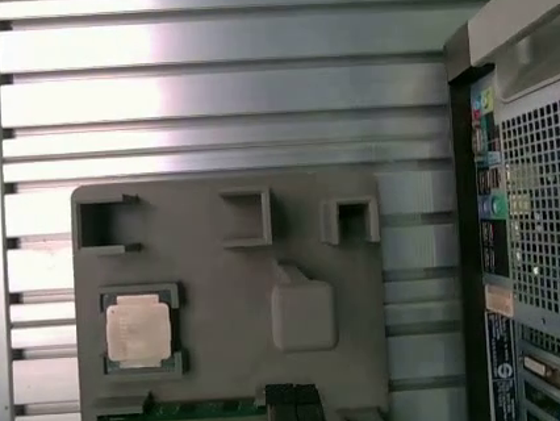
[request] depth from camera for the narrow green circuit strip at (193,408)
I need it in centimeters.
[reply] 35.7 centimeters
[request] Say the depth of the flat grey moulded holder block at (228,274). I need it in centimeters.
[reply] 37.1 centimeters
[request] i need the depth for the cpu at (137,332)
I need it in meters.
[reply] 0.352 meters
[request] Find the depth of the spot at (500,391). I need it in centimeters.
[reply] 36.9 centimeters
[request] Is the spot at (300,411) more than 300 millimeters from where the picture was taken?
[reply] nope
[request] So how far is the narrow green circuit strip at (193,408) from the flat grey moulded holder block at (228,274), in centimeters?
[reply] 9.4 centimeters
